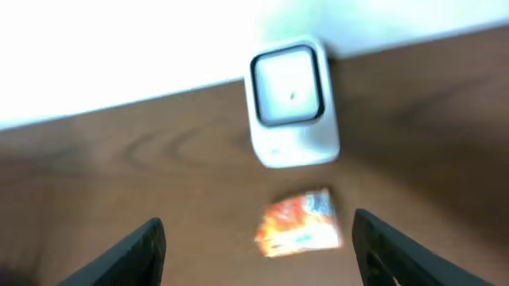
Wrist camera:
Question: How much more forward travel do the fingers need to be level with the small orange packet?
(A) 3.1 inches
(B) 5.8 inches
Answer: B

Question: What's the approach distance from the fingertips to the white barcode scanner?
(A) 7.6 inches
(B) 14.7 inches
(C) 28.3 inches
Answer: A

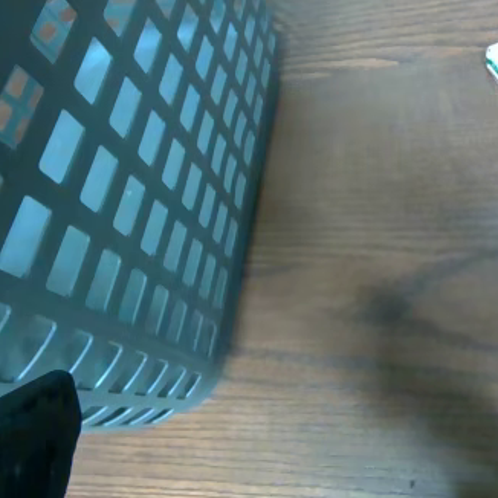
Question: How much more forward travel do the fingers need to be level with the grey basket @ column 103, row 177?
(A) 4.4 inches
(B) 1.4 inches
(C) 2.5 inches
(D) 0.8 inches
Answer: A

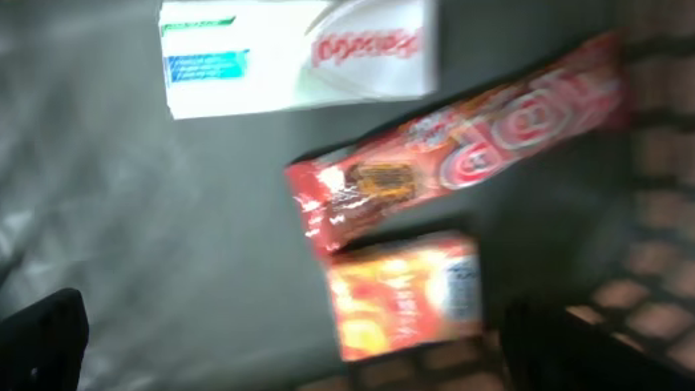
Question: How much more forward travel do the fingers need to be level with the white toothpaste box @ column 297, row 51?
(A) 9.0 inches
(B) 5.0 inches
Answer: B

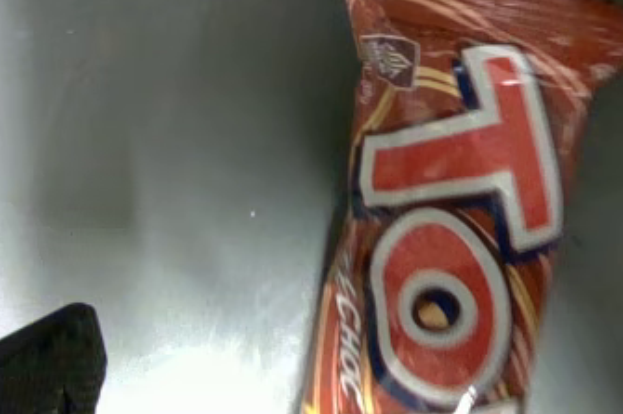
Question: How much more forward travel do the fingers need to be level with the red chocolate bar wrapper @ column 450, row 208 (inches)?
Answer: 0.5 inches.

